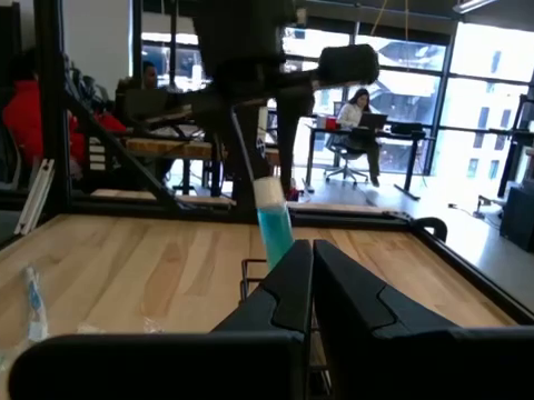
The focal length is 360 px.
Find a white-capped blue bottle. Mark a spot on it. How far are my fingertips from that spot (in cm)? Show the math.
Where the fingertips would meet: pixel (318, 258), depth ≈ 10.9 cm
White-capped blue bottle: pixel (272, 210), depth ≈ 26.8 cm
Ahead = object depth - fingertip depth = 26.8 - 10.9 = 15.9 cm
Right of the fingertips ≈ -1.9 cm
Down from the fingertips ≈ -0.8 cm
Distance = √(ahead² + right² + down²) = √(15.9² + (-1.9)² + (-0.8)²) = 16.0 cm
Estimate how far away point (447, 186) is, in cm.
443.1
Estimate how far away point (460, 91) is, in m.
4.38
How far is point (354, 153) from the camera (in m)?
3.90
